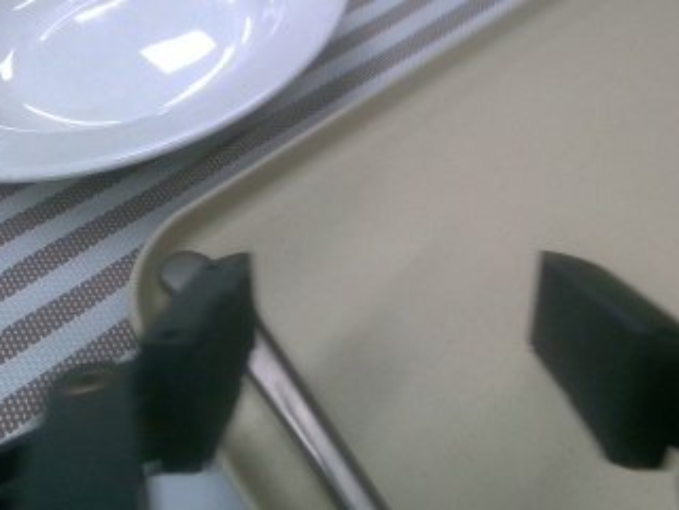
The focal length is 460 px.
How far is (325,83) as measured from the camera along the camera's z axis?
8.23 inches

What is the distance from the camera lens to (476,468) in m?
0.131

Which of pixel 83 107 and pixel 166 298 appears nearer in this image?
pixel 166 298

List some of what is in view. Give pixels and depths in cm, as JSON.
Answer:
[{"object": "metal utensil handle", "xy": [300, 413], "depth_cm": 13.9}]

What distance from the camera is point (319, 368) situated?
146 millimetres

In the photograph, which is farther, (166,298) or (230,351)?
(166,298)

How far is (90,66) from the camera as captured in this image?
216 millimetres

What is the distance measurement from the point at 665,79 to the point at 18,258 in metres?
0.278

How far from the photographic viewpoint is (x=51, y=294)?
6.42 inches

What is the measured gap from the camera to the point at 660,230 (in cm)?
16.5

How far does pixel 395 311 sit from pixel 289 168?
0.068 m

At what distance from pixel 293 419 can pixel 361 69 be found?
0.513 ft

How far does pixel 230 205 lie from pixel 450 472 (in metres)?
0.114

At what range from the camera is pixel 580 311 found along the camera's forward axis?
0.267 feet

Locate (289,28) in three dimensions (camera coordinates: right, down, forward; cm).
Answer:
(-2.0, -9.2, 18.7)

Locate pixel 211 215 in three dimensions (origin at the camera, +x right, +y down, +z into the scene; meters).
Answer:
(-0.046, -0.014, 0.167)

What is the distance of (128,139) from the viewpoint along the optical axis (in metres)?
0.158
